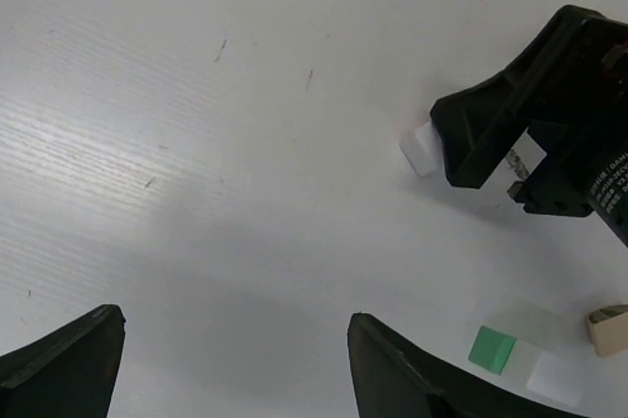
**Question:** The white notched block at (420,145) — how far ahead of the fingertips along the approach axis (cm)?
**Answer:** About 20.9 centimetres

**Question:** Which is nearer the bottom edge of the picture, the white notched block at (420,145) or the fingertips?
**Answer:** The fingertips

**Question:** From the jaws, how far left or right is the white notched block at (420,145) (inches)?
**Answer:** 4.9 inches right

